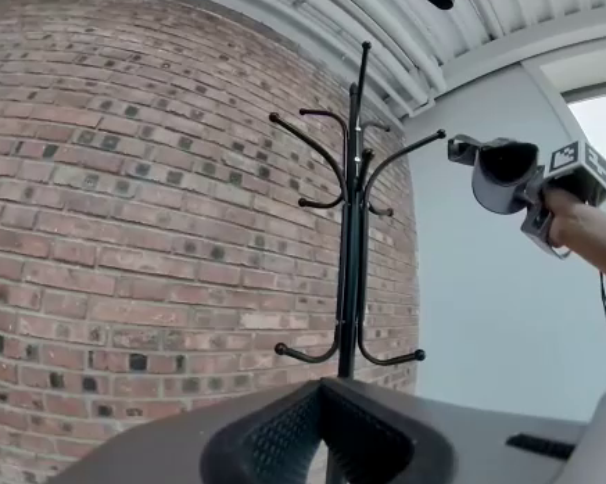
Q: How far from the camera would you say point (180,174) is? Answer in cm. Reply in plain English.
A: Point (180,174) sits 55.3 centimetres from the camera.
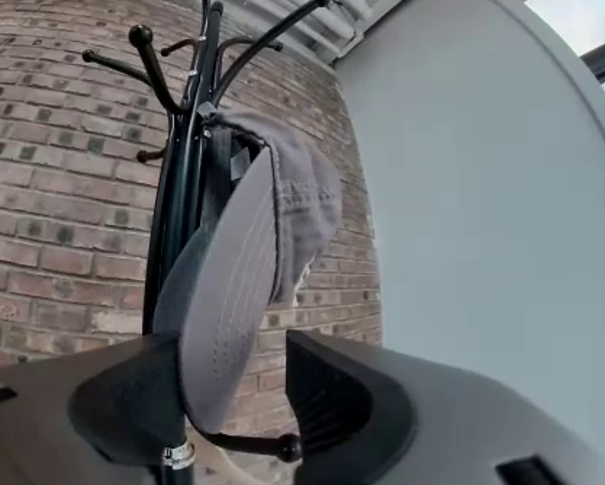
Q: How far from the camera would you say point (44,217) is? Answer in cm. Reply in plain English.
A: Point (44,217) sits 26.5 centimetres from the camera.
